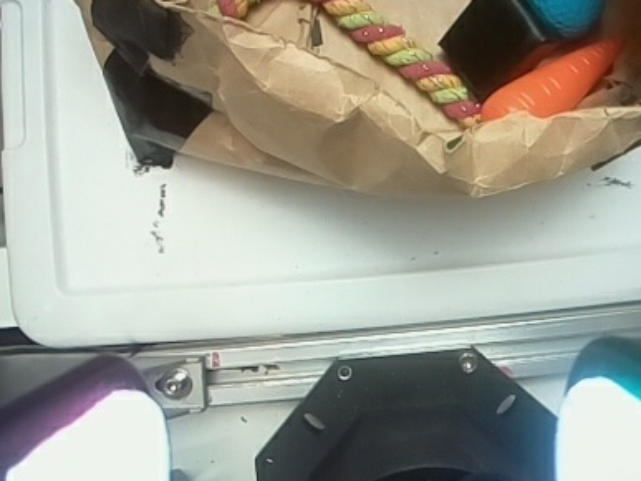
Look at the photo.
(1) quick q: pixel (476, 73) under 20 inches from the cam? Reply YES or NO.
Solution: YES
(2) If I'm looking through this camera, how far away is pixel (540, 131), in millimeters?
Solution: approximately 187 millimeters
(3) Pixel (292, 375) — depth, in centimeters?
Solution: approximately 28.5 centimeters
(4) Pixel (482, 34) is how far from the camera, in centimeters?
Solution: approximately 25.0 centimeters
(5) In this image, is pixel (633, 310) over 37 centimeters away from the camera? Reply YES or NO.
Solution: NO
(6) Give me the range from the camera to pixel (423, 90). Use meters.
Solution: approximately 0.279 meters
